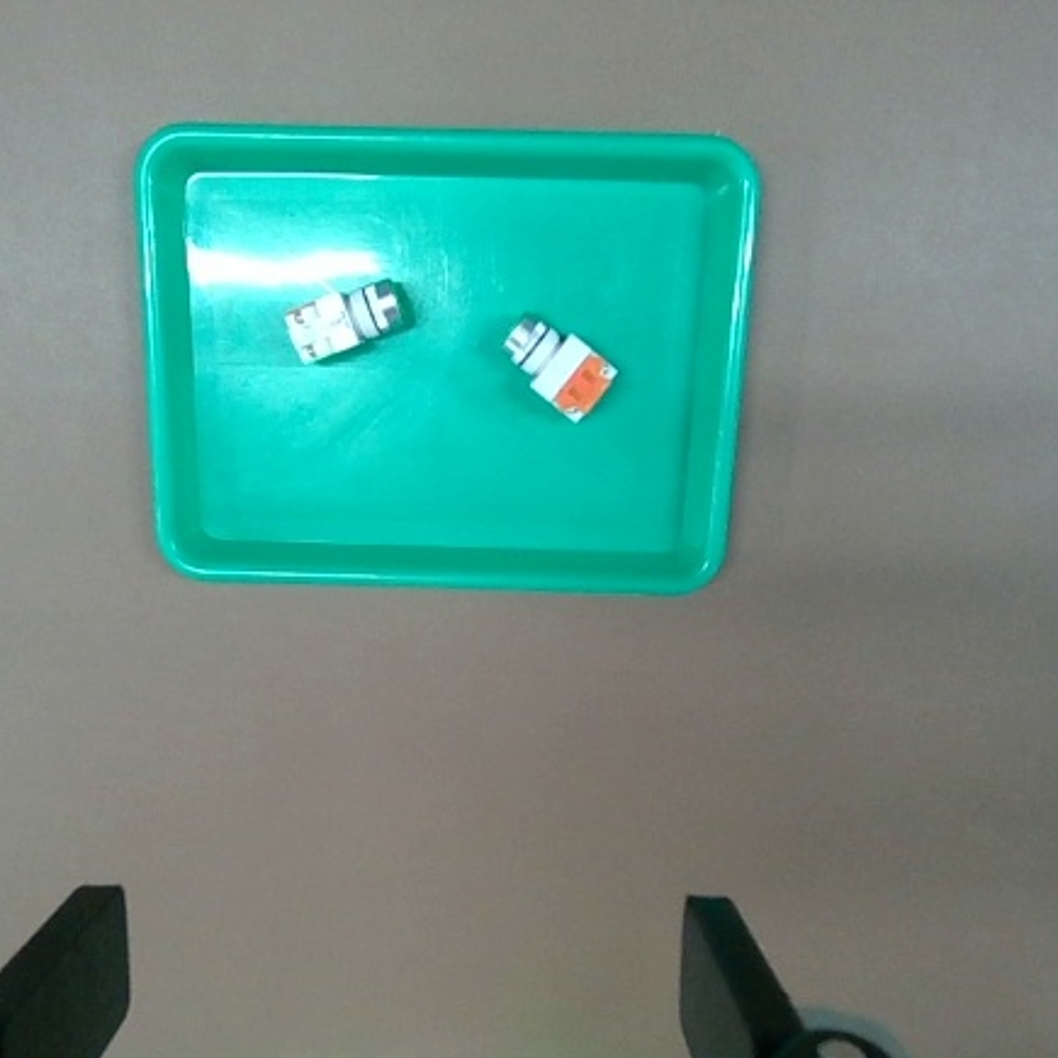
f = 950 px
The width of the green tray is 33cm.
The distance between the camera and the green tray comes out to 57cm.
